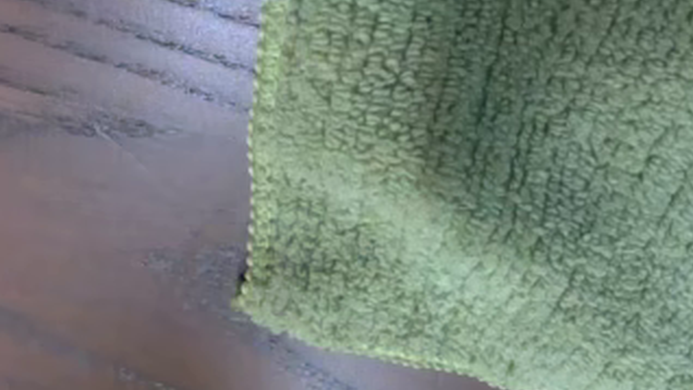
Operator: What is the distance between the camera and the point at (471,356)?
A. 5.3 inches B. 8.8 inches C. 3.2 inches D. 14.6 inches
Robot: A
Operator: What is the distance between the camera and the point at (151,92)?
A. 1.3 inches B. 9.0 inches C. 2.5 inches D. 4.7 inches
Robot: D
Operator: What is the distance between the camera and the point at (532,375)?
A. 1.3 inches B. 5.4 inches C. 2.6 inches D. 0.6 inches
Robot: B
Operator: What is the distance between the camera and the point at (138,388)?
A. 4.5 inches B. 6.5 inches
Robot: B
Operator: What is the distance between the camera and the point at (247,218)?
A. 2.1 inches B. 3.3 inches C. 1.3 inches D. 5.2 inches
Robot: D
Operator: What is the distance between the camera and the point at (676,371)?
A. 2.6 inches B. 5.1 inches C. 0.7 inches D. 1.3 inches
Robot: B
